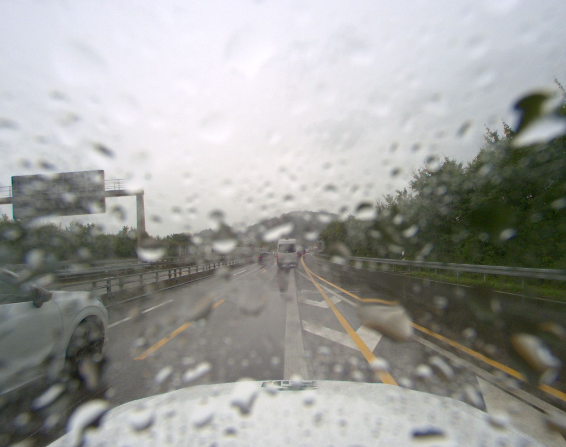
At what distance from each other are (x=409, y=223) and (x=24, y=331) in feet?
96.7

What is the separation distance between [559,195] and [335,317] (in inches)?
484

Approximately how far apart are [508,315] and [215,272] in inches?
645

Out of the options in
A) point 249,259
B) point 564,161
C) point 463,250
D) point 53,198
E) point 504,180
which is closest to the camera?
point 564,161

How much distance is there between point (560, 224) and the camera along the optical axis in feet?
44.9

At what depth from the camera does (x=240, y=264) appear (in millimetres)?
34971

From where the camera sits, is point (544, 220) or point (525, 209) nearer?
point (544, 220)

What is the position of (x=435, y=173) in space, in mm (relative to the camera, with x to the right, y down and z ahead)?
(10666, -3390, 24112)

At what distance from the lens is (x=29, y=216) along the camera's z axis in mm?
34092

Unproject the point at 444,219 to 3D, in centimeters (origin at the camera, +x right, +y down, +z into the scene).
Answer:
(1128, -20, 2385)

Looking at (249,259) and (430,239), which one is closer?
(430,239)

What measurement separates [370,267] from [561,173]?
14341 mm

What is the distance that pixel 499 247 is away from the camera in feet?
59.0

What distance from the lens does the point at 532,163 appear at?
1506 centimetres

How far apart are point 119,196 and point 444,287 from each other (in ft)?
96.0

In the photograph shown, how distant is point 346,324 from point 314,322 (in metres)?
0.70

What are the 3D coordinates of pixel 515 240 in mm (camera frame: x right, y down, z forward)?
(11683, 849, 17052)

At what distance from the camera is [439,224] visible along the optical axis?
77.8ft

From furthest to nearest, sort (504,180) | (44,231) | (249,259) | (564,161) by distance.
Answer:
(44,231) > (249,259) > (504,180) > (564,161)

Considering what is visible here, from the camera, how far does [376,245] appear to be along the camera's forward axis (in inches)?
1530

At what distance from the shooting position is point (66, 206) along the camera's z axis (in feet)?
111

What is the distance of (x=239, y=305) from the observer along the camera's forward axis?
378 inches

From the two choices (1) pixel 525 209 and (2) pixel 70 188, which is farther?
(2) pixel 70 188
